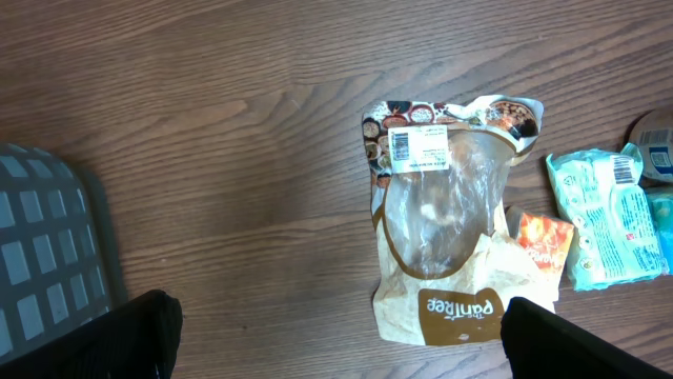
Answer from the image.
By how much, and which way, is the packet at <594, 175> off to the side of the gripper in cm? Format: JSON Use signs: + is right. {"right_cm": 23}
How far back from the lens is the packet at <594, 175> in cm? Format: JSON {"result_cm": 30}
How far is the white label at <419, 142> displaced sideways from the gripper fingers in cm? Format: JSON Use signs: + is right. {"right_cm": 7}
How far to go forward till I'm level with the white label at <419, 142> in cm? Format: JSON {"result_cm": 20}
